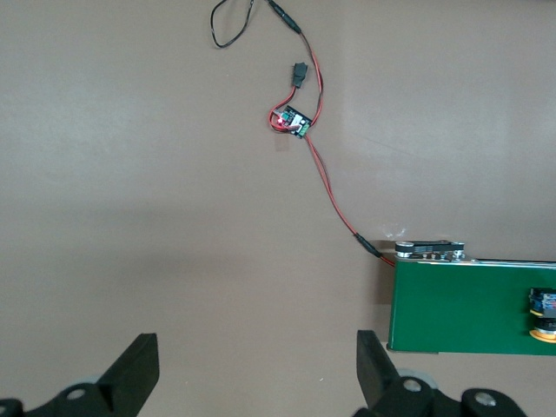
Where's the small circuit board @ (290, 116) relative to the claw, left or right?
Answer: right
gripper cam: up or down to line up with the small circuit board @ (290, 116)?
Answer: up
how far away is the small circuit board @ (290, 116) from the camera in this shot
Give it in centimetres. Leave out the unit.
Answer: 55.1
